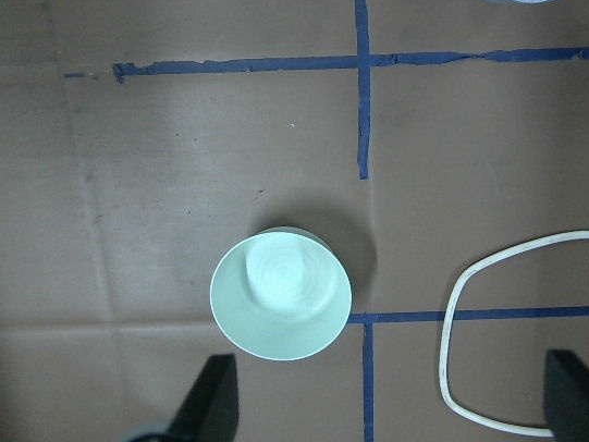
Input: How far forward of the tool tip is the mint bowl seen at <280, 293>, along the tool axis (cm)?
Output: About 30.5 cm
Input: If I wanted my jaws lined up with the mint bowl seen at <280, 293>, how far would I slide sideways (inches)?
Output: Left by 3.1 in
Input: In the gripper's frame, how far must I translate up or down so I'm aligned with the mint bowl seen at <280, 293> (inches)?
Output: Down by 3.0 in
